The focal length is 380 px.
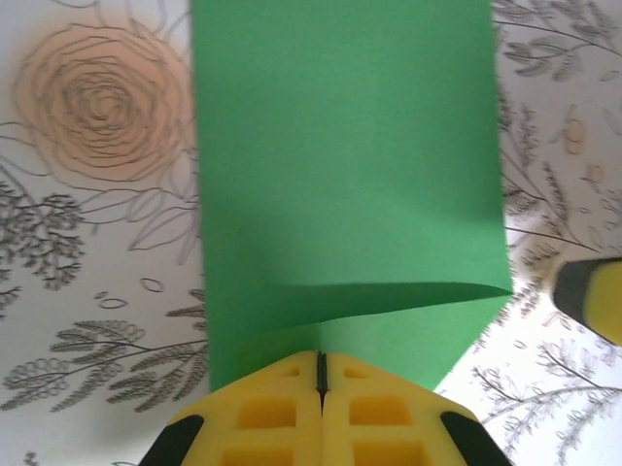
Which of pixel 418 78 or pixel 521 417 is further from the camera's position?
pixel 521 417

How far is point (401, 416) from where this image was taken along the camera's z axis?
0.230 feet

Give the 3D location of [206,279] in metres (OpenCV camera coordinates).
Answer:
(-0.029, 0.012, 0.102)

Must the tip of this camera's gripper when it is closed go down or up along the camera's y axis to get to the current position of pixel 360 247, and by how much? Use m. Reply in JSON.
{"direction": "up", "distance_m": 0.030}

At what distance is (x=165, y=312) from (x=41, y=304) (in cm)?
2.8

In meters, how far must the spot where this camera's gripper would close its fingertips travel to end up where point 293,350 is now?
0.018

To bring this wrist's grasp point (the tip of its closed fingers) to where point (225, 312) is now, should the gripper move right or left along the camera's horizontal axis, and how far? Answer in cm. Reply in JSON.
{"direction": "left", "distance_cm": 2.6}

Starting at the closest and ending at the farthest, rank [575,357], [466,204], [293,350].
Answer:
1. [293,350]
2. [466,204]
3. [575,357]

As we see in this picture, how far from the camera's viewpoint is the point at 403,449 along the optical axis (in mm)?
58

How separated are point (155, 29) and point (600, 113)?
165mm

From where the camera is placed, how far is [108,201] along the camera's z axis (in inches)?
3.72

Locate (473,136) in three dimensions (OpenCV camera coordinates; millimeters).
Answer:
(55, -34, 131)

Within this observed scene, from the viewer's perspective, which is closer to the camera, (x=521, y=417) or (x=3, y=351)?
(x=3, y=351)

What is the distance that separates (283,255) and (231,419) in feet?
0.168

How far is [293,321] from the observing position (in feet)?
0.362

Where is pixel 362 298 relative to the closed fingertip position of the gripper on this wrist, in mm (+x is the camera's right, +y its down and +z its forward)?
(13, -14, 23)

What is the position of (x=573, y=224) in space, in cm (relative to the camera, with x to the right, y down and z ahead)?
(10.3, -0.4, 14.8)

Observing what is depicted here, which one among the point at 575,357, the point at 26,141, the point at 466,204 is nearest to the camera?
the point at 26,141

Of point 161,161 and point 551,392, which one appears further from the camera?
point 551,392

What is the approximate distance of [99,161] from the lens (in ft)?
0.307

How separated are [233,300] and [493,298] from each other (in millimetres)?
92

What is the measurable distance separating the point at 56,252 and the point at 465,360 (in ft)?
0.425

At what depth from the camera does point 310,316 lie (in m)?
0.112

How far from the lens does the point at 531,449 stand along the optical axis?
145mm

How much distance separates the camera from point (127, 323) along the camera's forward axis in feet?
0.318

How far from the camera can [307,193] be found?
111 mm

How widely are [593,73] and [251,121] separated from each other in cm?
13.9
